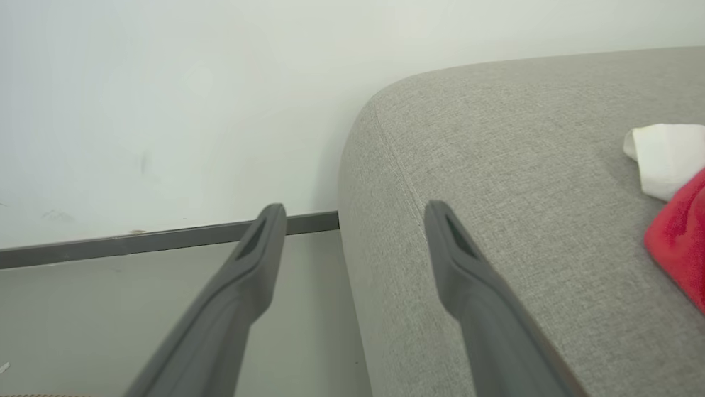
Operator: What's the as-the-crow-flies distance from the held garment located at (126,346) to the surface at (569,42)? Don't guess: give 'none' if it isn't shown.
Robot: none
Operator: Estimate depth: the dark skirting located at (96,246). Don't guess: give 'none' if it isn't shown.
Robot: It's about 60.2 centimetres away.
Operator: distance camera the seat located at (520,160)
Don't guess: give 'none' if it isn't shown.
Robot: Roughly 23.9 centimetres.
